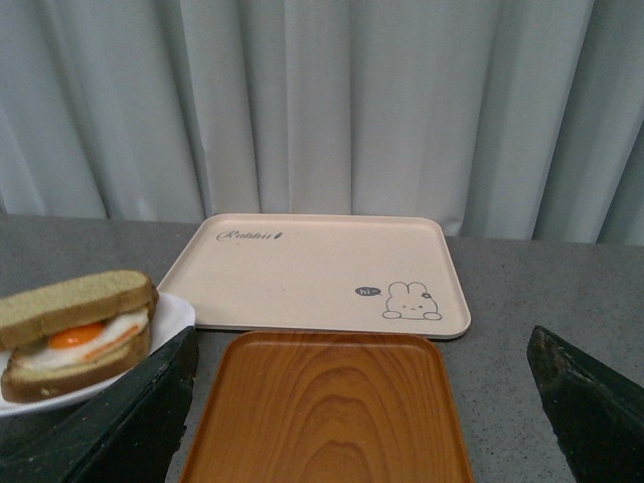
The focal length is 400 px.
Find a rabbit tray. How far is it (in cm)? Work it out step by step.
Position in the image: (311, 273)
Edges: (171, 267), (457, 279)
Span in pixels = √((457 − 171)² + (279 − 267)²) = 286 px
Actual span ≈ 38.2 cm
Distance = focal length × actual span ÷ span in pixels = 400 × 38.2 ÷ 286 = 53.4 cm
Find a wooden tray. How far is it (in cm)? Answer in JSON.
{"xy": [322, 413], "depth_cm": 35.7}
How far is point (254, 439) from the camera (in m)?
0.336
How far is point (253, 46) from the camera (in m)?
0.537
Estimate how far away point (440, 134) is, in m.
0.562
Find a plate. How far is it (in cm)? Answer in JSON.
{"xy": [179, 311], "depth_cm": 42.3}
